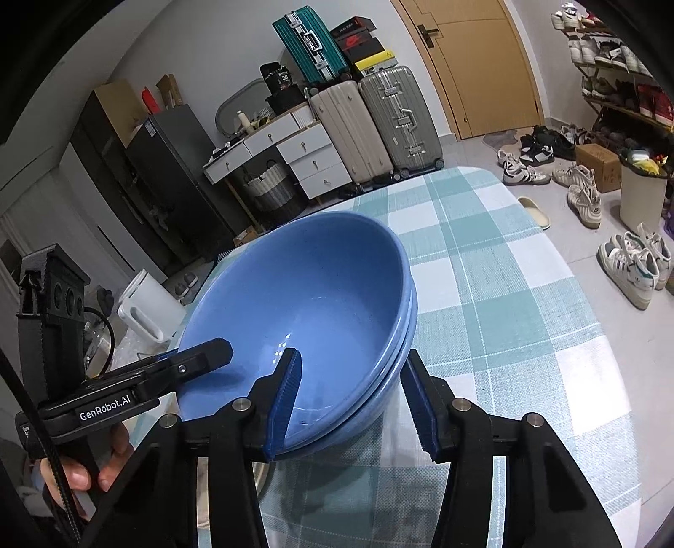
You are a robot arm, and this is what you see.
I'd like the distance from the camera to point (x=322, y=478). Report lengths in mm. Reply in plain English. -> Point (x=322, y=478) appears at a camera distance of 184 mm.
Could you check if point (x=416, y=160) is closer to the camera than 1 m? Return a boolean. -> false
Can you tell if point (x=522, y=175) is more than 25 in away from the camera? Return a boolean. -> true
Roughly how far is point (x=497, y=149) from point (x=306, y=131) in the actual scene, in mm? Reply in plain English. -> The Euclidean distance from point (x=497, y=149) to point (x=306, y=131) measures 1452 mm.
